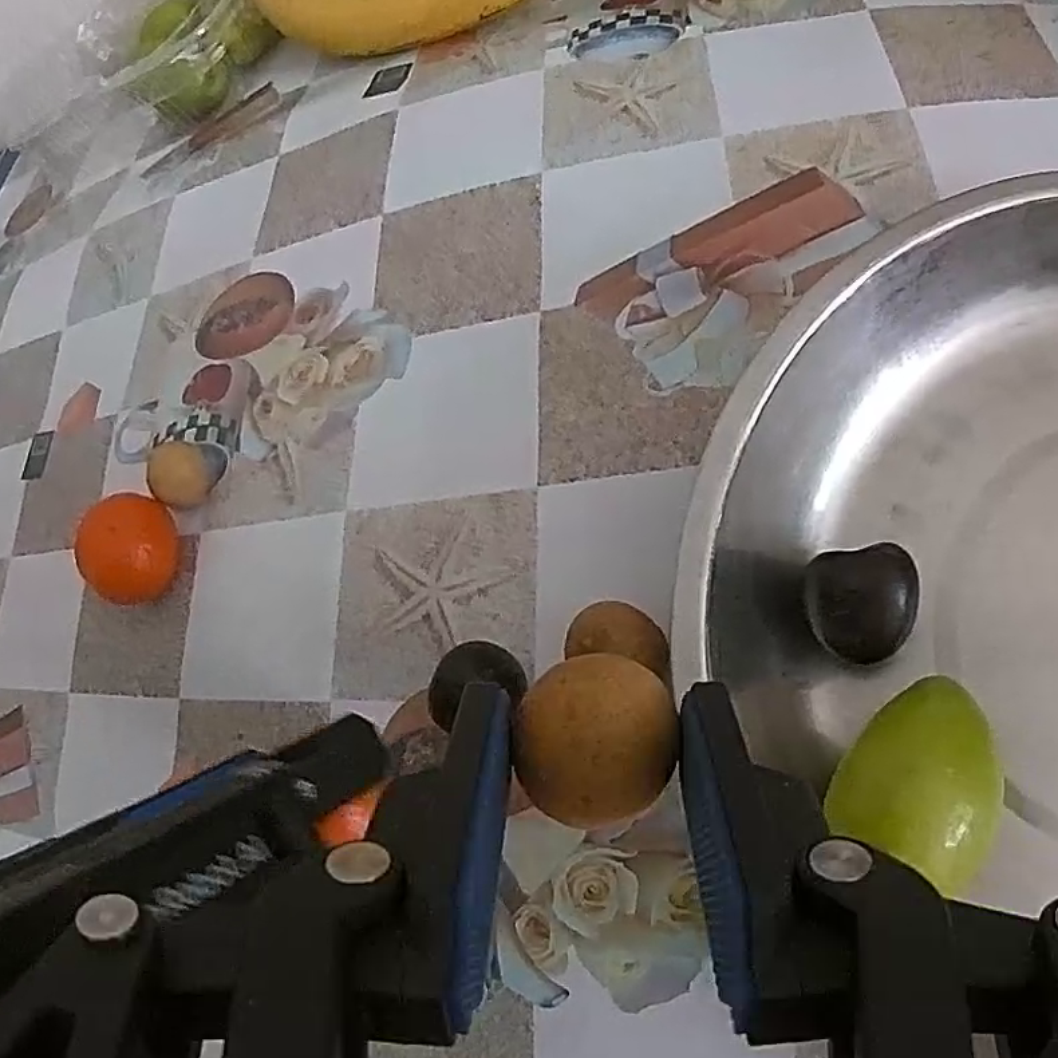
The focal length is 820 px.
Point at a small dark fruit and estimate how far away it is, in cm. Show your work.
Pixel: (860, 595)
Edge pixels: (853, 549), (874, 663)
Span in pixels = sqrt((874 - 853)^2 + (663 - 549)^2) = 116 px
Real span ≈ 2.7 cm
Depth = focal length * real span / span in pixels = 820 * 2.7 / 116 = 19.1 cm
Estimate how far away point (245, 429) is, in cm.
28.6
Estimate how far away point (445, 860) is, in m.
0.081
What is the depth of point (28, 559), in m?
0.309
